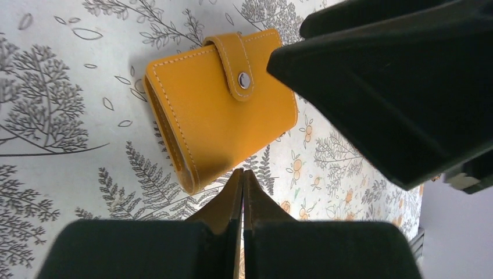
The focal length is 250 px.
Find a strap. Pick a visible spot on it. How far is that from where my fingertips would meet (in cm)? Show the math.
Where the fingertips would meet: pixel (244, 173), depth ≈ 14.9 cm
Strap: pixel (228, 42), depth ≈ 14.3 cm
Ahead = object depth − fingertip depth = 14.3 − 14.9 = -0.6 cm
Right of the fingertips ≈ -0.9 cm
Down from the fingertips ≈ -7.6 cm
Distance = √(ahead² + right² + down²) = √((-0.6)² + (-0.9)² + (-7.6)²) = 7.7 cm
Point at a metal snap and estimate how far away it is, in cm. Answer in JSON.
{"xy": [243, 78], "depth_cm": 14.1}
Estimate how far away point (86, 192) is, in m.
0.12
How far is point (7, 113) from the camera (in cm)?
9.6
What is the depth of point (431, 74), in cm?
8.0
